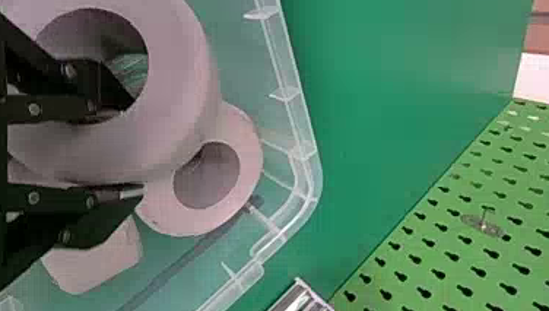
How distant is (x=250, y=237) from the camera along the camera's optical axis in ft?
0.770

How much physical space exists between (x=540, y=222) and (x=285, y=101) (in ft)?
2.327

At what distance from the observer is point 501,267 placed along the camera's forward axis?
589 millimetres

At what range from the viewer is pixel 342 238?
0.580m

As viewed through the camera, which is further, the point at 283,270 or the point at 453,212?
the point at 453,212

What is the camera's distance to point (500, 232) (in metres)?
0.637

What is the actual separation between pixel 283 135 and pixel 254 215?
7.2 cm

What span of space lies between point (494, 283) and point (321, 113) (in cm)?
47.1

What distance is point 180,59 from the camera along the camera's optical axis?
12.7 centimetres

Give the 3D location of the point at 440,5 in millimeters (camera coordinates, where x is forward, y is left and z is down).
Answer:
(504, -266, -242)

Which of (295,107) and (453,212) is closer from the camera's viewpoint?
(295,107)

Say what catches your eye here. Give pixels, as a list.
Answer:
- smaller gray ring (248, 158)

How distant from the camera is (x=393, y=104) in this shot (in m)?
0.524

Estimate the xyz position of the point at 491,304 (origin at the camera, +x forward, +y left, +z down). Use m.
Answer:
(0.550, -0.379, 0.261)

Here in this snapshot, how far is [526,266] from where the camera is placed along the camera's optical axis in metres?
0.580

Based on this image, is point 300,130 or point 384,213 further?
point 384,213

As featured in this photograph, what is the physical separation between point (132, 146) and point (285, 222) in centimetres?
13.5

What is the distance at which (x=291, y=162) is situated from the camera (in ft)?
0.737
